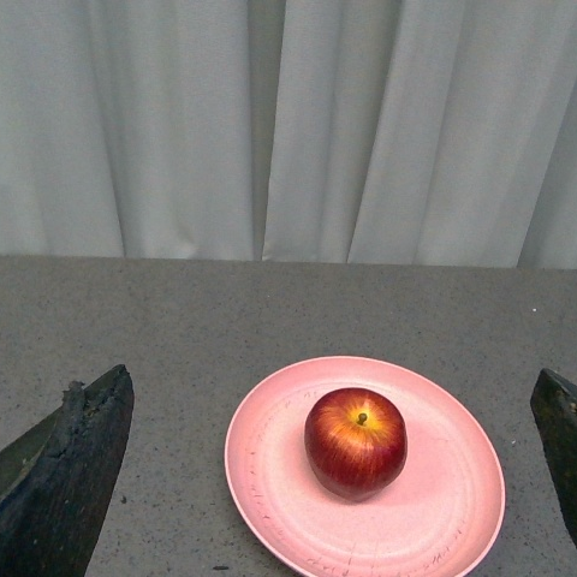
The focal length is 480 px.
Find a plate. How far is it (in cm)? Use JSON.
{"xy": [433, 523], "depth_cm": 36.5}
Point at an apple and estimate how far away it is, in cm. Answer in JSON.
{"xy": [355, 438], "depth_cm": 35.3}
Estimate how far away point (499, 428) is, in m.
0.46
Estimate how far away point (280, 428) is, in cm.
43.1
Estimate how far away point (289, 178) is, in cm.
62.6
